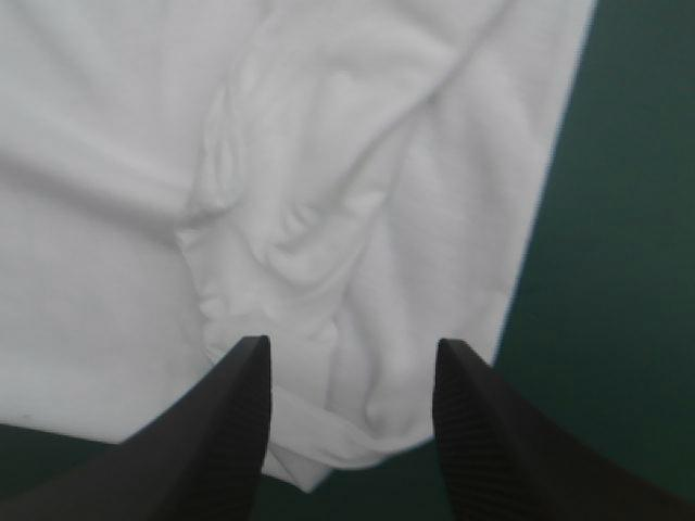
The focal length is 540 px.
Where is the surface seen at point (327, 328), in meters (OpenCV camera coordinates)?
(-0.007, 0.037, 0.212)

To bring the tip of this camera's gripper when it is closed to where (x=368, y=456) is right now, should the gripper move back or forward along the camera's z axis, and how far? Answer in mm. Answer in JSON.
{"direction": "forward", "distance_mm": 68}

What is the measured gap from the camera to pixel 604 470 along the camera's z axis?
2.80 inches

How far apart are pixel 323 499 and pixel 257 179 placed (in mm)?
141

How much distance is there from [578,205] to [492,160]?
0.037 meters

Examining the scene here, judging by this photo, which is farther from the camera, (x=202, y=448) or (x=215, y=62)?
(x=215, y=62)

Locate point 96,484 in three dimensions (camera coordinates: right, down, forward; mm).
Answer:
(-30, 30, 65)

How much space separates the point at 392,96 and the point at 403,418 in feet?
0.411

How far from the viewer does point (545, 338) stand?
0.683 feet

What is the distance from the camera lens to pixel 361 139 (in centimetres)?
20.0

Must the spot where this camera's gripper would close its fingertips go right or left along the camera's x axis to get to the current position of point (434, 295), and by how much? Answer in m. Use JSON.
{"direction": "right", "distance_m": 0.032}

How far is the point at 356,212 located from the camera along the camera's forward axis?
199 mm

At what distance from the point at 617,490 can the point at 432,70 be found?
15.1 centimetres

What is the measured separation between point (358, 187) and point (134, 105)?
96mm

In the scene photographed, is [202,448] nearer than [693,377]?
Yes

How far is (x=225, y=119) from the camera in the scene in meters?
0.210

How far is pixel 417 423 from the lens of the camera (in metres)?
0.214

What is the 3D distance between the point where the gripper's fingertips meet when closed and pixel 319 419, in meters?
0.073

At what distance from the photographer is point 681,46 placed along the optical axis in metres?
0.182

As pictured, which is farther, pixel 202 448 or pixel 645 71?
pixel 645 71

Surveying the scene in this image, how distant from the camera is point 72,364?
23.7 centimetres

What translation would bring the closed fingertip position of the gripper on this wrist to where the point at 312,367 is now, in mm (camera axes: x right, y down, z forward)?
(-15, 21, 93)

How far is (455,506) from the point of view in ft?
0.339

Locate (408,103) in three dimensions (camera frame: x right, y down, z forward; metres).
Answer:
(0.022, -0.047, 0.192)
